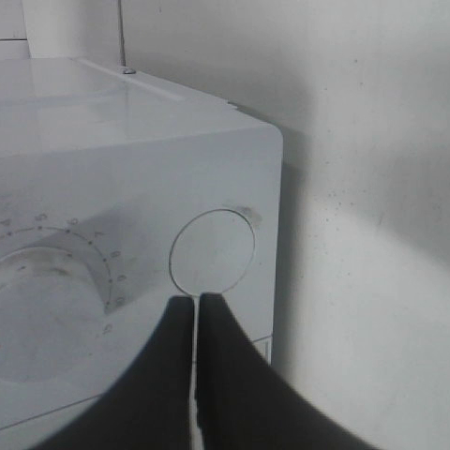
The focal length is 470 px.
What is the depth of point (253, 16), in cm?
20.5
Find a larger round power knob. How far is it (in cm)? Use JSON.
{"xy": [37, 314], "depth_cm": 13.2}
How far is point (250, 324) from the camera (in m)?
0.193
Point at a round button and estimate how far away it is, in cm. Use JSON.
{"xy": [214, 247], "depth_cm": 17.1}
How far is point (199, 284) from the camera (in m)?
0.173
